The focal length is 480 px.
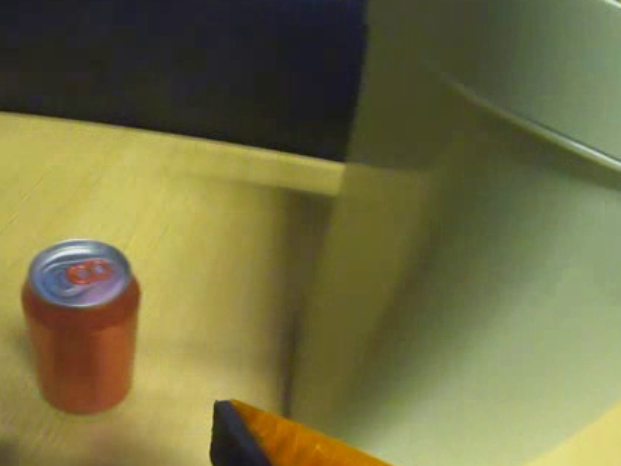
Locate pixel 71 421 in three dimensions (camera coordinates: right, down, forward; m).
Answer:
(-0.136, 0.138, 0.244)

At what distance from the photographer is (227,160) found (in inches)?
22.62

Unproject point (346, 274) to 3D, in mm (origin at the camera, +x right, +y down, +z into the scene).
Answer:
(21, 25, 258)

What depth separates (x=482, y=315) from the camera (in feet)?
0.510

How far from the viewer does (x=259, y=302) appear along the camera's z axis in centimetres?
38.7

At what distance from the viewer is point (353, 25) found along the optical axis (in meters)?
0.452

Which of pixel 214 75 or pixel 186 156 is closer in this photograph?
pixel 214 75

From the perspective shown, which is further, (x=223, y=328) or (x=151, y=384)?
(x=223, y=328)

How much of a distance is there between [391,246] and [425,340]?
0.046 m

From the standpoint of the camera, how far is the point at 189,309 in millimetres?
357

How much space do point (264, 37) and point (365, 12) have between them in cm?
11.7

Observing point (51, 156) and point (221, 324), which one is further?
point (51, 156)

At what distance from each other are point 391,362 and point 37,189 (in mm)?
417

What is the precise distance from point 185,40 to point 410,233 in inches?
15.92

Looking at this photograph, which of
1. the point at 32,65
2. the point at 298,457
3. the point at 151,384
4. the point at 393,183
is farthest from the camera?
the point at 32,65

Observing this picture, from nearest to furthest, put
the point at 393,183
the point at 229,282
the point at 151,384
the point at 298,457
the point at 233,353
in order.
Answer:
the point at 298,457
the point at 393,183
the point at 151,384
the point at 233,353
the point at 229,282

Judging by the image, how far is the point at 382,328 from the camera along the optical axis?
191mm

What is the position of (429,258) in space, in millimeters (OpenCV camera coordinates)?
(44, 10, 165)

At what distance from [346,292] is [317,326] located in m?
0.058

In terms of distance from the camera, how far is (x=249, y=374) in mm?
323

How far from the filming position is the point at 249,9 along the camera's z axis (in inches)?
17.05

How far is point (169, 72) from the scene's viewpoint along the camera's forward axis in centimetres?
49.9

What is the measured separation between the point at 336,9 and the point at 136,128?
1.059ft
